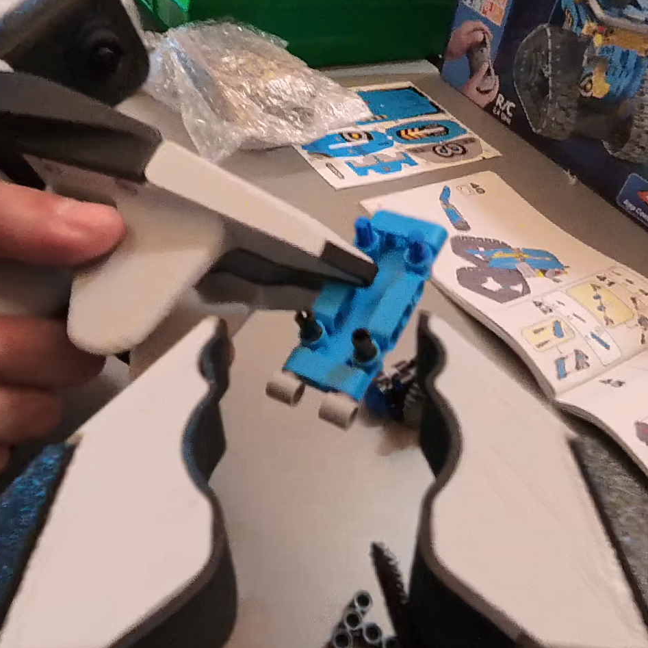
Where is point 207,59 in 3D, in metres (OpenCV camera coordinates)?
(-0.078, -0.175, 0.393)

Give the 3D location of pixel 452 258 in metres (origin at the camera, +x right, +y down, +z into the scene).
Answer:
(0.082, -0.039, 0.356)

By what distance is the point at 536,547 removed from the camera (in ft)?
0.231

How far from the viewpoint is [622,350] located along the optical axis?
0.314m

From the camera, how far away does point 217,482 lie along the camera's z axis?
0.224 m

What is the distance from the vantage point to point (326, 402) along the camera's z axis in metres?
0.135

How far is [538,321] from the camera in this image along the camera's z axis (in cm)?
31.2

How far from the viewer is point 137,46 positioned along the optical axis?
0.239 m

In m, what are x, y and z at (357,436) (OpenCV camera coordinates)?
(0.016, 0.054, 0.252)

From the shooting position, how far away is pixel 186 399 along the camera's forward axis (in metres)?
0.100

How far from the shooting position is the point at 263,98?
381 mm

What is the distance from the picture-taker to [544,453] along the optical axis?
0.087m
